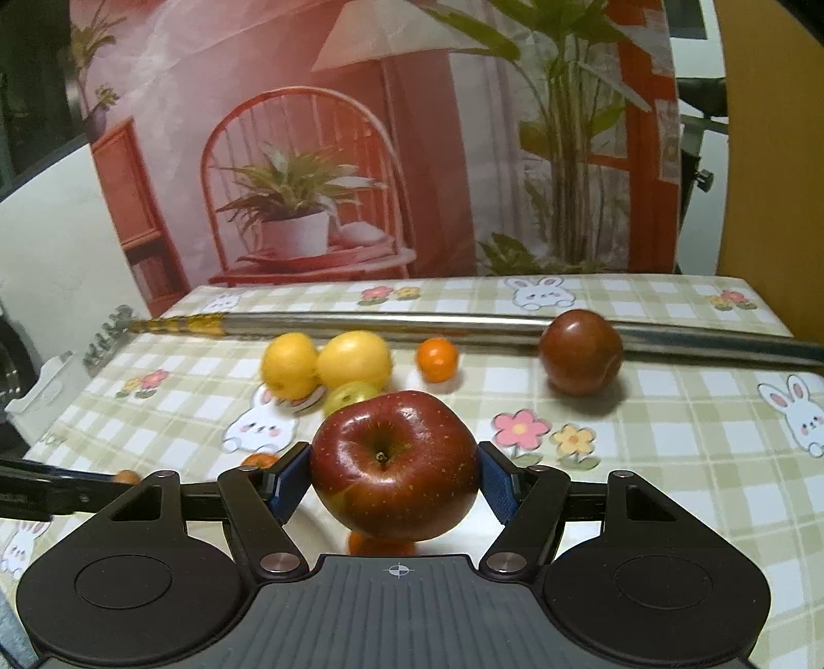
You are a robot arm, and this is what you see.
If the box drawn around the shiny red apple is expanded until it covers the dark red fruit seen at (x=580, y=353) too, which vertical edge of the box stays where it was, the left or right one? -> left
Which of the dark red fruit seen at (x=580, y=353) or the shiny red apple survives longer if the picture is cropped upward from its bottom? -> the dark red fruit
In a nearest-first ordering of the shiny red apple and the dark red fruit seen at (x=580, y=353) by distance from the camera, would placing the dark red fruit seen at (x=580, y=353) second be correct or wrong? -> correct
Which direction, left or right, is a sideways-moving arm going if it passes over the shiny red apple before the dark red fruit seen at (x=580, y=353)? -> right
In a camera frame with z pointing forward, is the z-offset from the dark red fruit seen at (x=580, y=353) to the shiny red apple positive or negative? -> negative
